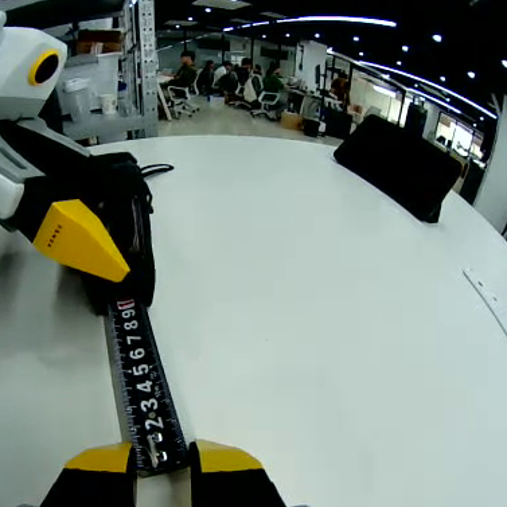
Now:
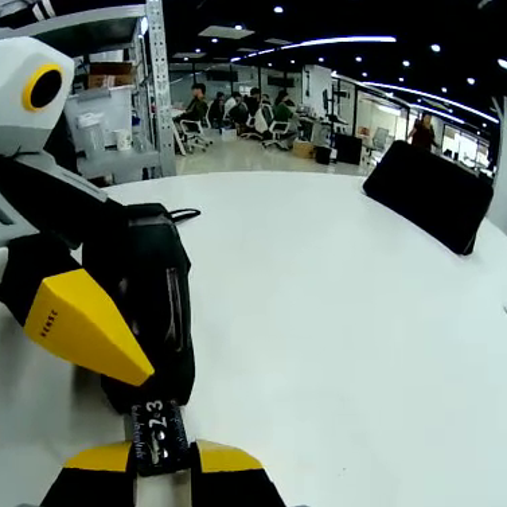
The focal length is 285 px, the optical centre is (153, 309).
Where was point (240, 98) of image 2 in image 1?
[230, 67]
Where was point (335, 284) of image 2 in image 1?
[291, 230]
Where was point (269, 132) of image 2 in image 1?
[258, 102]
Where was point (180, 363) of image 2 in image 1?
[145, 271]
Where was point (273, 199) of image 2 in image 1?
[245, 160]
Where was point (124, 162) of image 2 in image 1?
[109, 125]
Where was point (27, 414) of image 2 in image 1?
[19, 326]
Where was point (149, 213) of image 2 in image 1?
[120, 159]
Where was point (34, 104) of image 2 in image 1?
[36, 80]
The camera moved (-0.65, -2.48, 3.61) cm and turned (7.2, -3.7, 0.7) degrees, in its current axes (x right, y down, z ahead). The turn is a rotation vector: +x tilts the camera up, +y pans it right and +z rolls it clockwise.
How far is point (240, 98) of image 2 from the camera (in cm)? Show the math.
Match in image 1: (230, 67)
Lens distortion: too large to triangulate
Depth by eye ≈ 375.2 cm
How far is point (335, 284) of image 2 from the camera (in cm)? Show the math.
Match in image 1: (291, 230)
Lens distortion: too large to triangulate
Depth by eye ≈ 19.9 cm
